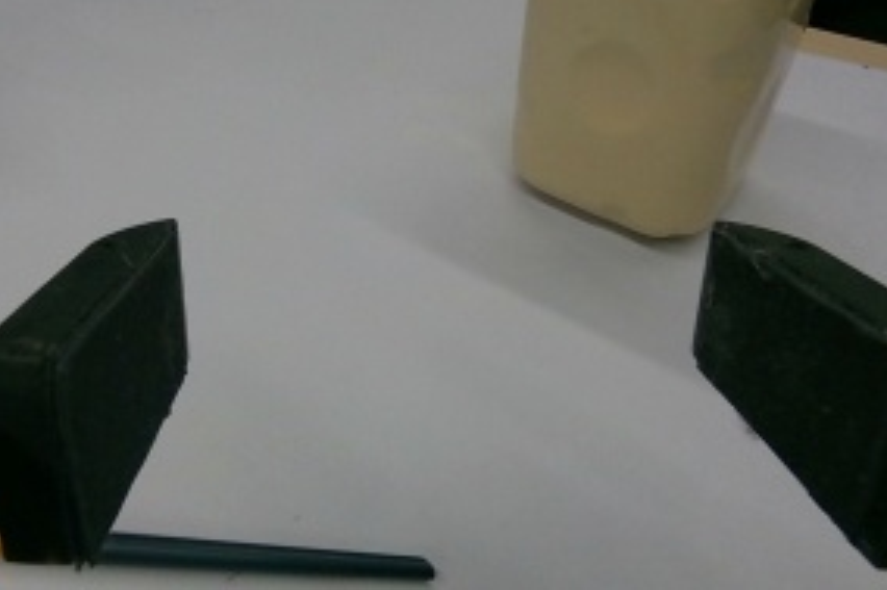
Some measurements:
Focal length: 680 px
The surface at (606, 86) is six centimetres above the tabletop.
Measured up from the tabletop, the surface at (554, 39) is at seven centimetres.
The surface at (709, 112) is six centimetres above the tabletop.
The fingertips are ten centimetres off the tabletop.
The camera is eighteen centimetres above the tabletop.
